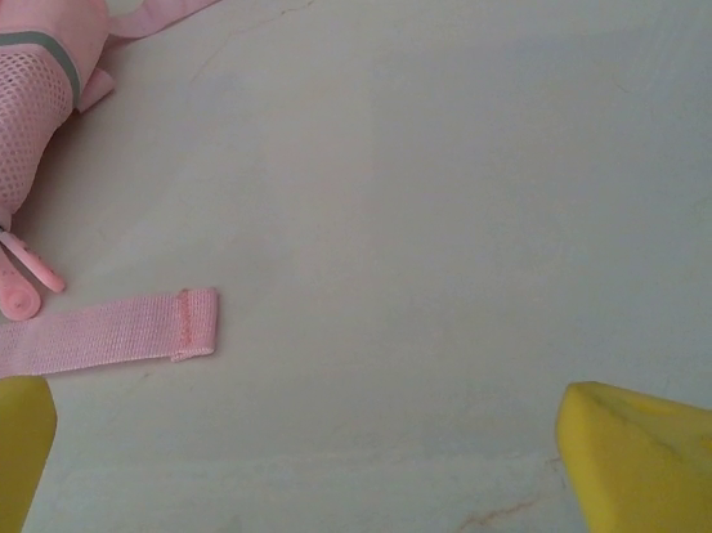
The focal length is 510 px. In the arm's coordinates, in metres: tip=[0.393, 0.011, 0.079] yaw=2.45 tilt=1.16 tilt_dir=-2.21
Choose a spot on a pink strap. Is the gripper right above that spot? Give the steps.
Pink strap: pixel (155, 326)
Spot straight below the gripper: (330, 485)
Error right in the picture: about -0.062 m
Error up in the picture: about 0.053 m
Picture right, in the arm's axes = (cos(yaw), sin(yaw)) = (cos(2.45), sin(2.45)) = (-0.770, 0.638)
Picture up, in the arm's axes = (-sin(yaw), cos(yaw)) = (-0.638, -0.770)
Move = error right * picture right + error up * picture up = -0.062 * (-0.770, 0.638) + 0.053 * (-0.638, -0.770) = (0.014, -0.080) m
New position = tip + move = (0.393, 0.011) + (0.014, -0.080) = (0.407, -0.069) m
Distance to move = sqrt(0.014^2 + (-0.080)^2) = 0.081 m
Lined up (within 0.02 m)? 0.081 >= 0.02, so no
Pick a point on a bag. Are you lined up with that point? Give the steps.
Bag: pixel (0, 30)
Spot straight below the gripper: (330, 485)
Error right in the picture: about -0.147 m
Error up in the picture: about 0.187 m
Picture right, in the arm's axes = (cos(yaw), sin(yaw)) = (cos(2.45), sin(2.45)) = (-0.770, 0.638)
Picture up, in the arm's axes = (-sin(yaw), cos(yaw)) = (-0.638, -0.770)
Move = error right * picture right + error up * picture up = -0.147 * (-0.770, 0.638) + 0.187 * (-0.638, -0.770) = (-0.006, -0.238) m
New position = tip + move = (0.393, 0.011) + (-0.006, -0.238) = (0.387, -0.227) m
Distance to move = sqrt((-0.006)^2 + (-0.238)^2) = 0.238 m
Lined up (within 0.02 m)? 0.238 >= 0.02, so no
